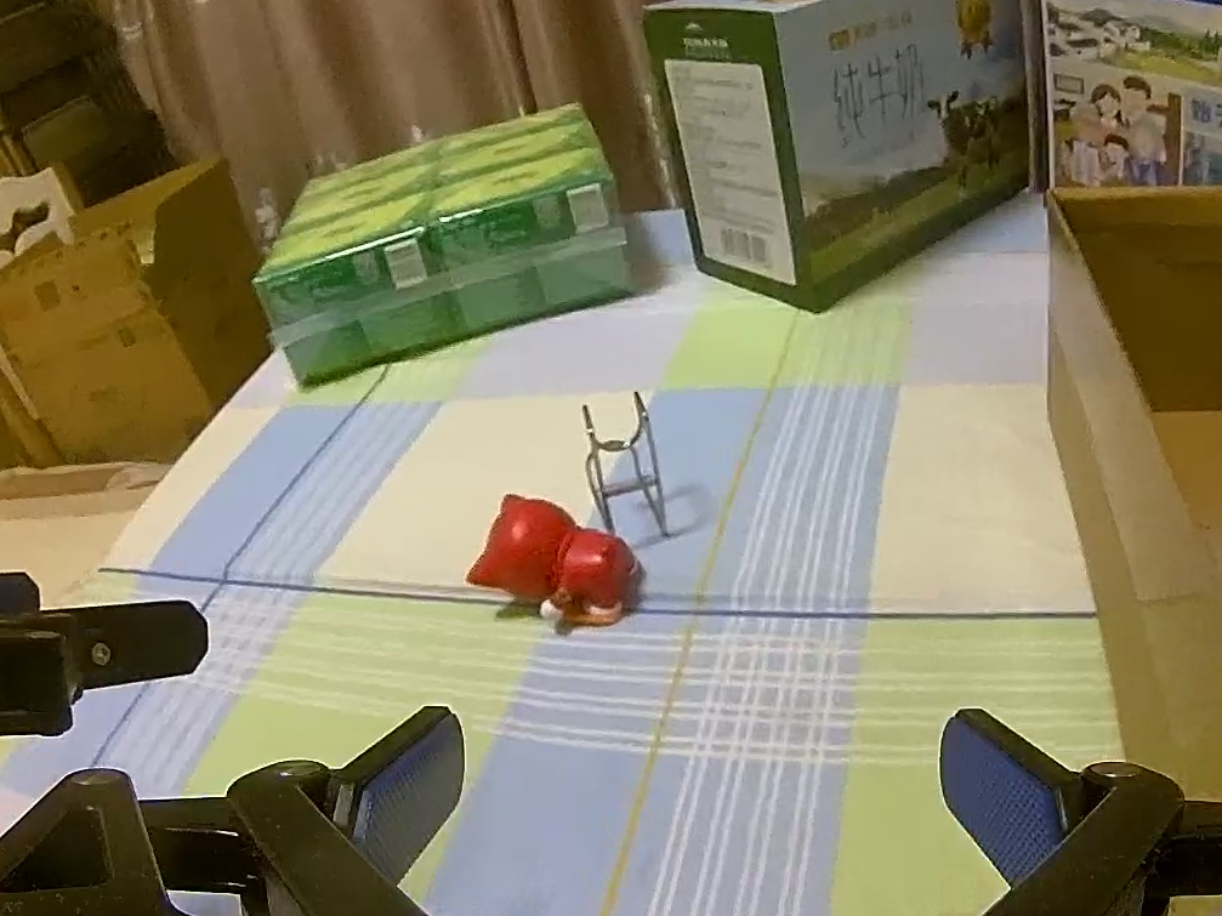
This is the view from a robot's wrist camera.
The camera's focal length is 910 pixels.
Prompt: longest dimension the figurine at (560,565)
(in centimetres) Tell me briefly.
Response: That's around 7.0 cm.

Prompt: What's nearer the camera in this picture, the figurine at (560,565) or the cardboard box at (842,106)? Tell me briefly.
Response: The nearer one is the figurine.

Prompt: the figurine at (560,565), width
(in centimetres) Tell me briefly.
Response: About 4.2 cm, judging by the image.

